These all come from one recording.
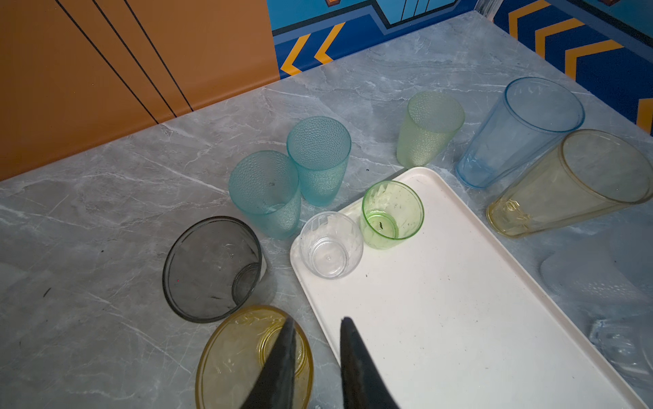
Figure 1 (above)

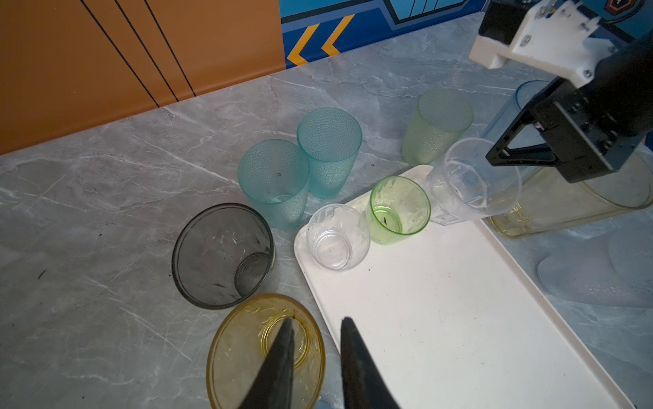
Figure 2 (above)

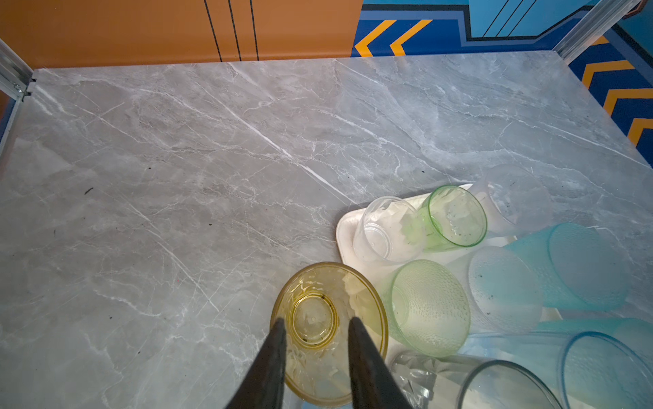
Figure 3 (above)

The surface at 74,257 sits 28.4 cm from the camera.
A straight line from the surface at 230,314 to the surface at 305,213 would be 15.3 cm long.
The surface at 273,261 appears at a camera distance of 30.8 cm.
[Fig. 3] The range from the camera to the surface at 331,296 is 17.4 cm.
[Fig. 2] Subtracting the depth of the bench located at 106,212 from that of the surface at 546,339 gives -5.8 cm.
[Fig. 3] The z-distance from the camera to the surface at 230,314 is 27.9 cm.
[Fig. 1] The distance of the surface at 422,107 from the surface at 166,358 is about 47.2 cm.
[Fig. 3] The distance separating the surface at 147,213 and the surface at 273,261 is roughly 18.3 cm.
